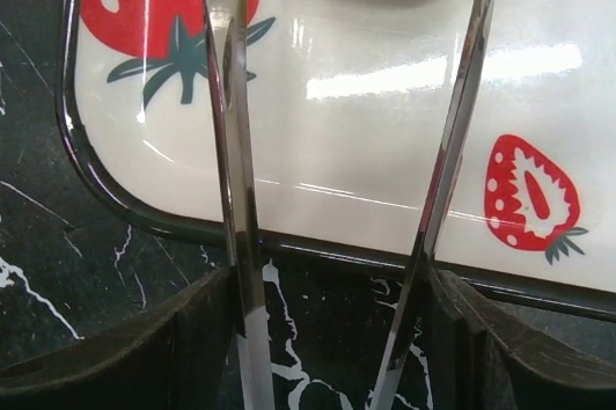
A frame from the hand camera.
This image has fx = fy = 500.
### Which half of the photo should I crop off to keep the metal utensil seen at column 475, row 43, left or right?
left

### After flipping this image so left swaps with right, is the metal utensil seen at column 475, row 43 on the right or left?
left

